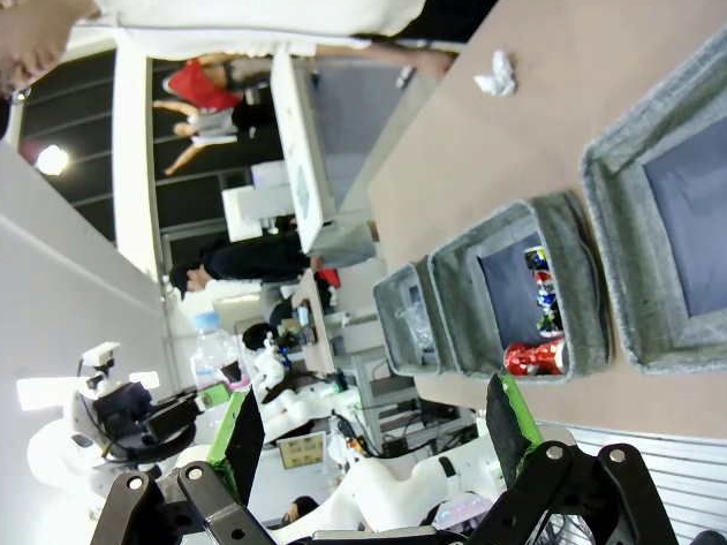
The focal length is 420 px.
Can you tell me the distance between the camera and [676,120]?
0.27 meters

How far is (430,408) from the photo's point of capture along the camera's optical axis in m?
2.70

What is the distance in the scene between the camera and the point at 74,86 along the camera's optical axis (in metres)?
4.40

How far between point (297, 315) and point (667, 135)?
2.46 m

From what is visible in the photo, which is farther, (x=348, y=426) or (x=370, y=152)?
(x=370, y=152)

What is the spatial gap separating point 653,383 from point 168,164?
6.04 m

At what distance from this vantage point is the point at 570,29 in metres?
0.39

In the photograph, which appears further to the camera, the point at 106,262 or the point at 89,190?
the point at 89,190

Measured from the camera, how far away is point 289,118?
2098 millimetres

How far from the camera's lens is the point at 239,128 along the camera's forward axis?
15.831 ft

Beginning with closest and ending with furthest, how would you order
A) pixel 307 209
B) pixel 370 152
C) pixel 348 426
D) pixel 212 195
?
pixel 307 209
pixel 348 426
pixel 370 152
pixel 212 195

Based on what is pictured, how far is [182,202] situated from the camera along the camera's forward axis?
5.47 m

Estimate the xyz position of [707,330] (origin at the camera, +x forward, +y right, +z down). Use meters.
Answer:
(0.296, 0.322, 0.051)

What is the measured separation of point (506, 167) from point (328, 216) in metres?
1.36

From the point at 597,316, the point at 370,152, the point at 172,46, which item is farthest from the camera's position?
the point at 370,152

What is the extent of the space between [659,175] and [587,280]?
15.1cm

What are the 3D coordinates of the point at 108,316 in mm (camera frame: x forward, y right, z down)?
(3636, -2520, 422)

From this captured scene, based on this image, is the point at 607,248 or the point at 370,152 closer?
the point at 607,248

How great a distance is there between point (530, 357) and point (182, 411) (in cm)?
44.9

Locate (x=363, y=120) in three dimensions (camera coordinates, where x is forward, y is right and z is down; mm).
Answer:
(3457, 2, -1302)

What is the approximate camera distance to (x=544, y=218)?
0.44m

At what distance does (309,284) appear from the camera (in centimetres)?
244.2

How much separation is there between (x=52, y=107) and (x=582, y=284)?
6.32 metres
